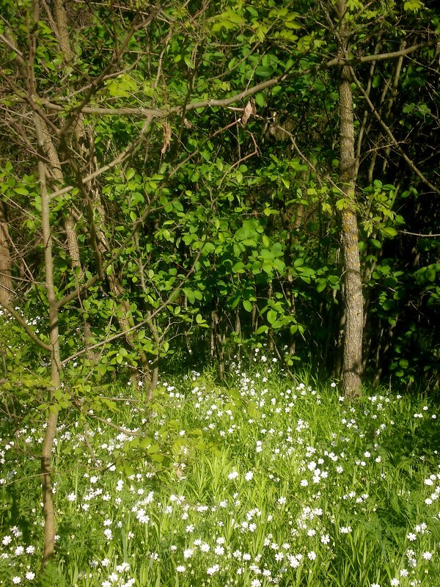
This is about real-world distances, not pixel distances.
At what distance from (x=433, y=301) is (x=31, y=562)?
3491mm

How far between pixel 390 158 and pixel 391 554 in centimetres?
366

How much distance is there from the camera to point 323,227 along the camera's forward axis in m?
5.21

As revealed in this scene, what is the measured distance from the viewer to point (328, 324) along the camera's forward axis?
5.25 metres

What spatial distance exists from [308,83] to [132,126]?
5.26ft

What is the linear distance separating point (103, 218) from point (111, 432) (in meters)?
1.82

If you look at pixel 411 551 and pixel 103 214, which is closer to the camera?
pixel 411 551

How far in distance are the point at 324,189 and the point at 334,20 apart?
168cm

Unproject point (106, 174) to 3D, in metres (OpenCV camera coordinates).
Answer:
(-0.91, -0.96, 3.97)

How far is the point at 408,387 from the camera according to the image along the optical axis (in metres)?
4.74

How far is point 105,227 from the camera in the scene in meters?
4.26

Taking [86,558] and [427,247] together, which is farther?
[427,247]

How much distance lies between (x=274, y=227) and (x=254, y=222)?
1.24 m

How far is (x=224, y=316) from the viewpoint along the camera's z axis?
18.5 feet

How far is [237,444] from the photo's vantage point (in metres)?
3.77

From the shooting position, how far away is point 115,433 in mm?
3910

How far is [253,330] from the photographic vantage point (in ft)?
18.9

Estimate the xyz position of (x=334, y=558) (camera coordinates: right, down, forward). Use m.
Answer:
(0.57, 1.32, 2.47)

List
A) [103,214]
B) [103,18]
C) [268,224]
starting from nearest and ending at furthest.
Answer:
[103,214], [103,18], [268,224]

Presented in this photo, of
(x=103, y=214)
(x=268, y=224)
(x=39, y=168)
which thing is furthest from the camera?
(x=268, y=224)

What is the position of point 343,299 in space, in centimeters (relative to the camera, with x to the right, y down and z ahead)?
(114, 5, 456)

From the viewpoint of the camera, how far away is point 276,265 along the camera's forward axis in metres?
4.01
